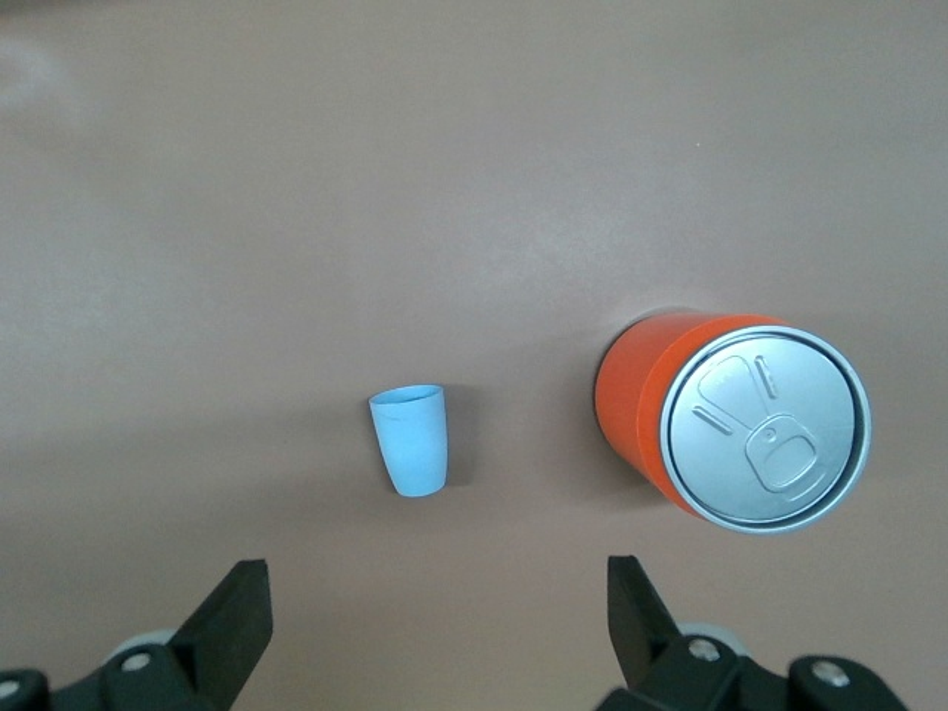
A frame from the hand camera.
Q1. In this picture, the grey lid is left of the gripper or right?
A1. right

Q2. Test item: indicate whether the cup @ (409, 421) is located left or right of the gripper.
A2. left

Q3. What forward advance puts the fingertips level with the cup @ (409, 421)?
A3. 16.4 inches

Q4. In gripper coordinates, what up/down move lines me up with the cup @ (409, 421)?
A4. 2.1 inches down

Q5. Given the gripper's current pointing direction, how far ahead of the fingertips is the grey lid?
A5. 11.0 inches

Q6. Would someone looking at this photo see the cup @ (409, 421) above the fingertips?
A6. yes

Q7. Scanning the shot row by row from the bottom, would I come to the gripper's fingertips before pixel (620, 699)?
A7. no

